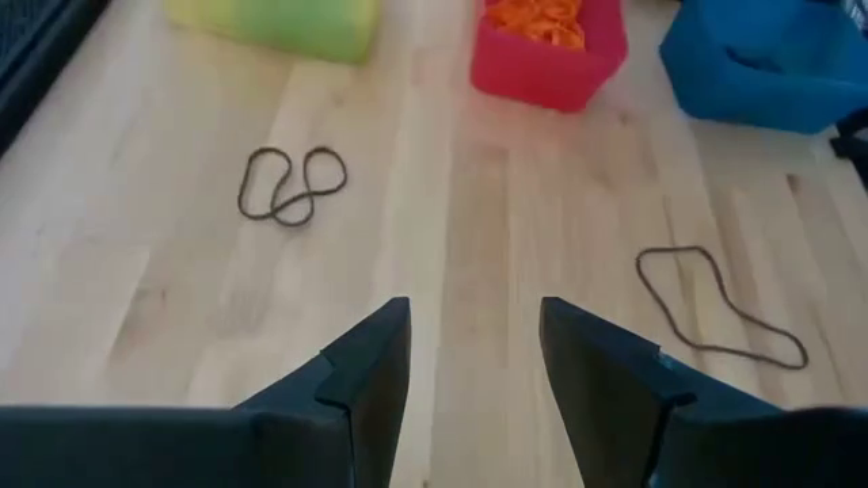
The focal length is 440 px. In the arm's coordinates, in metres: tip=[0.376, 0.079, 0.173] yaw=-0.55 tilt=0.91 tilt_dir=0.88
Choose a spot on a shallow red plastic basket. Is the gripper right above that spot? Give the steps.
Shallow red plastic basket: at (547, 75)
Going straight down, the gripper lands at: (402, 433)
Gap right in the picture ~ 0.105 m
Gap up in the picture ~ 0.275 m
Picture right, in the arm's axes = (cos(yaw), sin(yaw)) = (cos(-0.55), sin(-0.55)) = (0.853, -0.523)
Picture up, in the arm's axes = (-sin(yaw), cos(yaw)) = (0.523, 0.853)
Move = gap right * picture right + gap up * picture up = 0.105 * (0.853, -0.523) + 0.275 * (0.523, 0.853) = (0.233, 0.180) m
New position = tip + move = (0.376, 0.079) + (0.233, 0.180) = (0.609, 0.259) m
Distance to move = sqrt(0.233**2 + 0.180**2) = 0.294 m
Lined up (within 0.02 m)? 0.294 >= 0.02, so no
